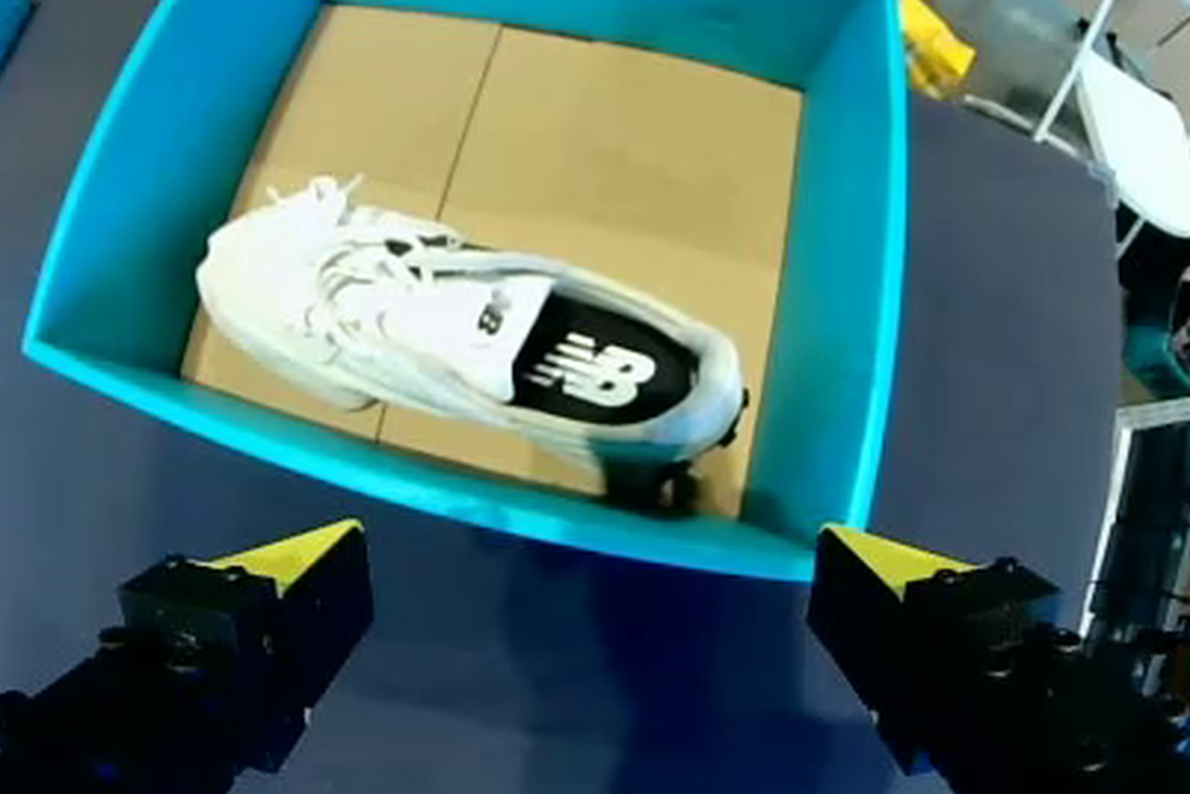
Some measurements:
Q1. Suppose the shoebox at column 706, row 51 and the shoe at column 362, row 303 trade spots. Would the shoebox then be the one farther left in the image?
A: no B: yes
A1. B

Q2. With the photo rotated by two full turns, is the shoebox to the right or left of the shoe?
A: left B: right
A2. B

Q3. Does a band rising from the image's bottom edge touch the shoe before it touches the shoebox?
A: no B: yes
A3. B

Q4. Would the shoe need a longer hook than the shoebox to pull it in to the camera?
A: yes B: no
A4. B

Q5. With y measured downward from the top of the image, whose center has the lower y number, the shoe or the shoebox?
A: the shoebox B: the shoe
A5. A

